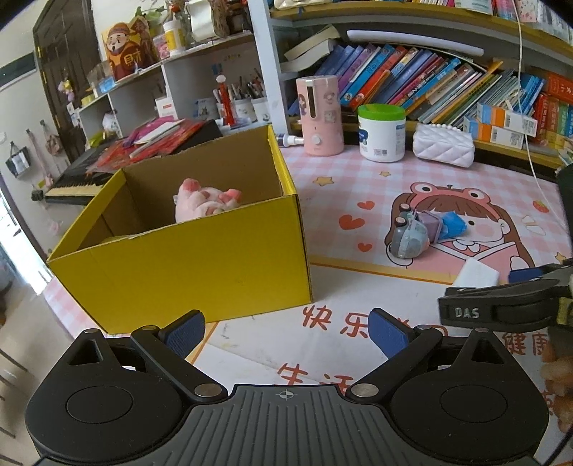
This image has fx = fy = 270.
At which pixel can you see a yellow cardboard box, and how far away, in centimeters? Answer: (201, 258), 19.4 cm
I'm checking: the surface at (84, 158) further than 50 cm from the camera? True or false? Answer: True.
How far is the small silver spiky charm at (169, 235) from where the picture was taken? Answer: I can't tell, because I don't see any small silver spiky charm.
Taking the surface at (78, 363) as the closer one, how much farther is the surface at (468, 261)? Answer: 15.9 cm.
